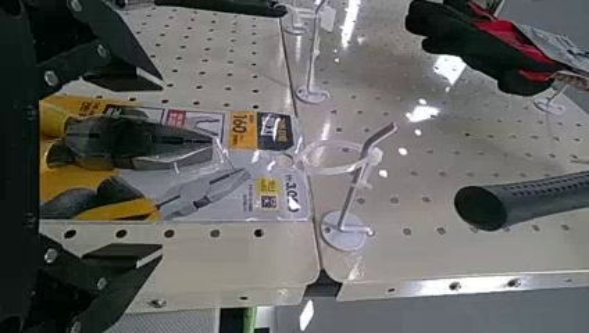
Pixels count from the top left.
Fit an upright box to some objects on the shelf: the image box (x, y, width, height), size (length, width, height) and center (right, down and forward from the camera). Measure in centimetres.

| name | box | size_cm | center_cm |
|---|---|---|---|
| metal display hook | [320, 122, 77, 129] | [3.2, 3.1, 6.5] | [3.9, 2.5, 19.2] |

